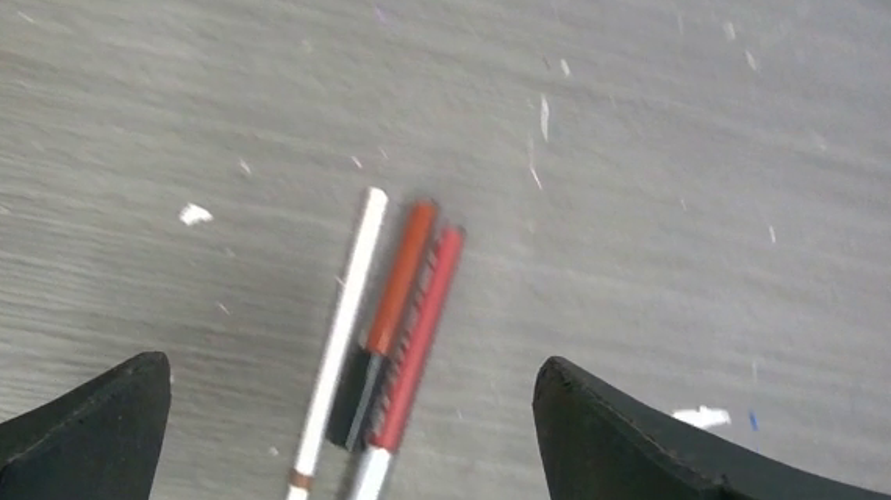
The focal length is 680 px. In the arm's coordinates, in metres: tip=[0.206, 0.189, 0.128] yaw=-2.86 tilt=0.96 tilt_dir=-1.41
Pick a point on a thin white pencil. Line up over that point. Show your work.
Thin white pencil: pixel (375, 202)
Going straight down, the gripper lands at: (302, 358)
Gap right in the image: about 0.029 m
Gap up in the image: about 0.062 m
Image right, in the arm's axes = (cos(yaw), sin(yaw)) = (cos(-2.86), sin(-2.86)) = (-0.961, -0.278)
Image up, in the arm's axes = (-sin(yaw), cos(yaw)) = (0.278, -0.961)
Move = gap right * image right + gap up * image up = 0.029 * (-0.961, -0.278) + 0.062 * (0.278, -0.961) = (-0.011, -0.068) m
Target = tip + move = (0.206, 0.189) + (-0.011, -0.068) = (0.195, 0.121) m
Length of the move = sqrt((-0.011)^2 + (-0.068)^2) = 0.069 m
Lined up before moving (within 0.02 m)? 0.069 >= 0.02, so no
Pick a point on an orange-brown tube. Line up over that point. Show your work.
Orange-brown tube: pixel (416, 235)
Going straight down, the gripper lands at: (302, 358)
Gap right in the image: about 0.044 m
Gap up in the image: about 0.049 m
Image right, in the arm's axes = (cos(yaw), sin(yaw)) = (cos(-2.86), sin(-2.86)) = (-0.961, -0.278)
Image up, in the arm's axes = (-sin(yaw), cos(yaw)) = (0.278, -0.961)
Move = gap right * image right + gap up * image up = 0.044 * (-0.961, -0.278) + 0.049 * (0.278, -0.961) = (-0.029, -0.059) m
Target = tip + move = (0.206, 0.189) + (-0.029, -0.059) = (0.177, 0.130) m
Length of the move = sqrt((-0.029)^2 + (-0.059)^2) = 0.066 m
Lined up before moving (within 0.02 m)? 0.066 >= 0.02, so no
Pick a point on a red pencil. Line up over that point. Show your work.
Red pencil: pixel (421, 324)
Going straight down, the gripper lands at: (302, 358)
Gap right in the image: about 0.045 m
Gap up in the image: about 0.013 m
Image right, in the arm's axes = (cos(yaw), sin(yaw)) = (cos(-2.86), sin(-2.86)) = (-0.961, -0.278)
Image up, in the arm's axes = (-sin(yaw), cos(yaw)) = (0.278, -0.961)
Move = gap right * image right + gap up * image up = 0.045 * (-0.961, -0.278) + 0.013 * (0.278, -0.961) = (-0.040, -0.025) m
Target = tip + move = (0.206, 0.189) + (-0.040, -0.025) = (0.166, 0.164) m
Length of the move = sqrt((-0.040)^2 + (-0.025)^2) = 0.047 m
Lined up before moving (within 0.02 m)? 0.047 >= 0.02, so no
